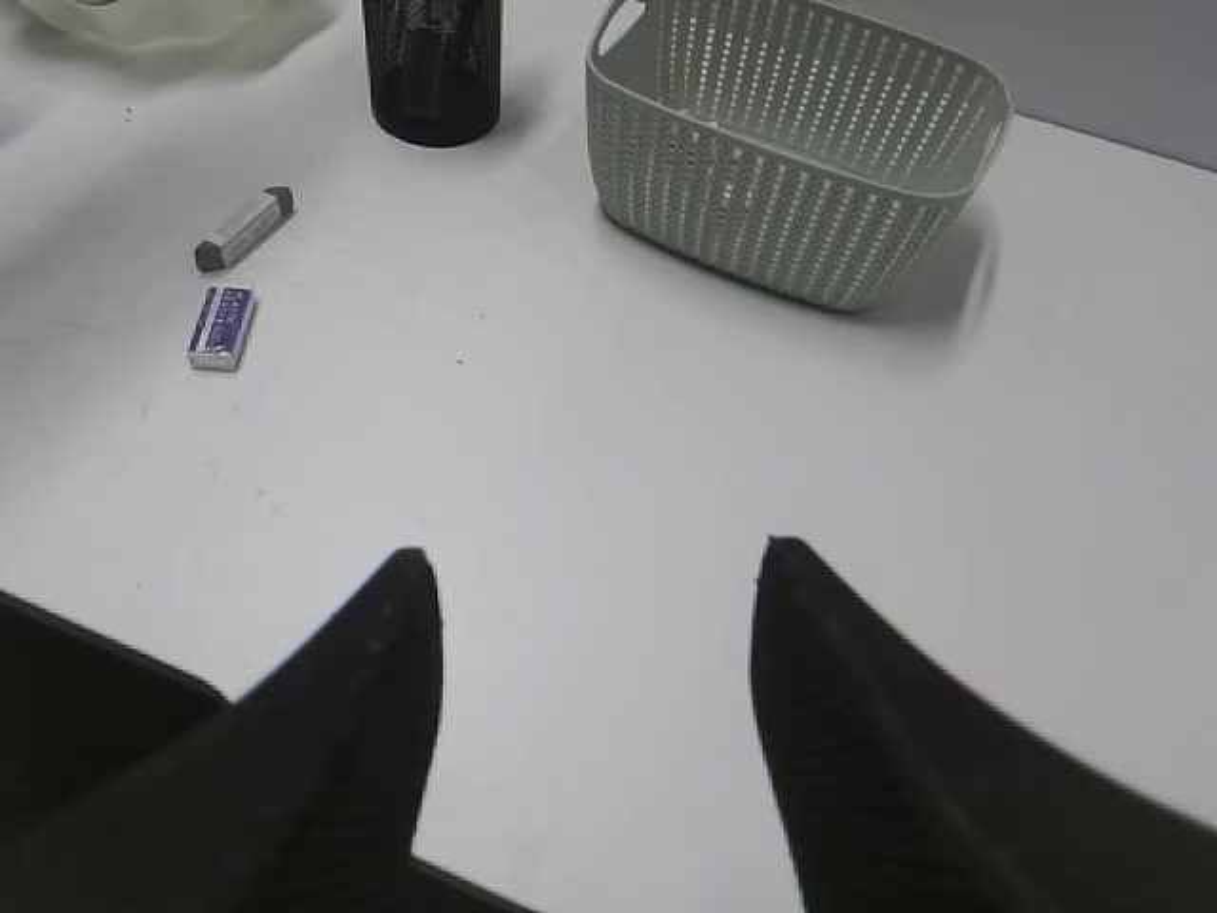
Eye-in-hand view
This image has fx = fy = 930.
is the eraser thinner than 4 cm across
Yes

